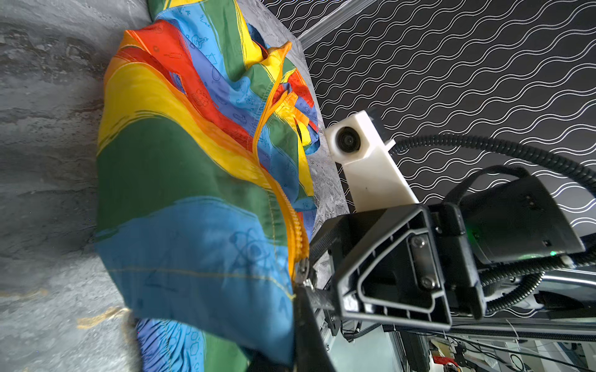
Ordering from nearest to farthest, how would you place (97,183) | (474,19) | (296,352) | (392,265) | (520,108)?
(296,352) → (392,265) → (97,183) → (520,108) → (474,19)

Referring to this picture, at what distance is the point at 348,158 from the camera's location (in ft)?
0.540

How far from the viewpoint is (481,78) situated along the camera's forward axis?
56.1cm

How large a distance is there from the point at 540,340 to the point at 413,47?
80.5cm

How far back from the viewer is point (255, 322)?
0.202 ft

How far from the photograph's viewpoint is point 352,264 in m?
0.098

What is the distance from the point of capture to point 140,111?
0.113 metres

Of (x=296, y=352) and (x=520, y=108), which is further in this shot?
(x=520, y=108)

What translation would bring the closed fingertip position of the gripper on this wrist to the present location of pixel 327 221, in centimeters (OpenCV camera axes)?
(2.9, -1.6, 7.8)

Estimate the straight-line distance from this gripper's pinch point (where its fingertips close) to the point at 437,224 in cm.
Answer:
10.8

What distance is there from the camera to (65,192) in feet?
0.532

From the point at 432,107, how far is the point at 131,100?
2.401 feet

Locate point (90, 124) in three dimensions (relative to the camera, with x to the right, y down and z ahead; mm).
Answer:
(-183, -43, 187)

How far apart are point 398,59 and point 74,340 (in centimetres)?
84.7

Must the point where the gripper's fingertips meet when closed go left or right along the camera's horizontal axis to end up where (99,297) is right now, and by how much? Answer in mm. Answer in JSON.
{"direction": "left", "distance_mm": 152}

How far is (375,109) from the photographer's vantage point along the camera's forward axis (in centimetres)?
70.6

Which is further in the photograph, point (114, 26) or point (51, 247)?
point (114, 26)

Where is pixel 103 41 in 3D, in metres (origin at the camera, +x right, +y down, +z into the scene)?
(-0.196, -0.129, 0.213)

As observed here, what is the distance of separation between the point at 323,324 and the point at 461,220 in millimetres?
381

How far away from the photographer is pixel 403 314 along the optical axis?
10.9 centimetres

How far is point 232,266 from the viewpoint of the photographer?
6.9 centimetres

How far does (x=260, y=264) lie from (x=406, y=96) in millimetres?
740

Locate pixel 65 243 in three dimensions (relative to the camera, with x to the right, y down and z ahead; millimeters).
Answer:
(-171, 48, 155)

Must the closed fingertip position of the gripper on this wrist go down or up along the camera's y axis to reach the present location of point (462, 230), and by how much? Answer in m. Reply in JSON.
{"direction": "up", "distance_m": 0.019}

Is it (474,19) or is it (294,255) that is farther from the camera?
(474,19)

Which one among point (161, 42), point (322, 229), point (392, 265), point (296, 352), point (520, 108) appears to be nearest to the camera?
point (296, 352)

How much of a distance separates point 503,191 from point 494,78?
591mm
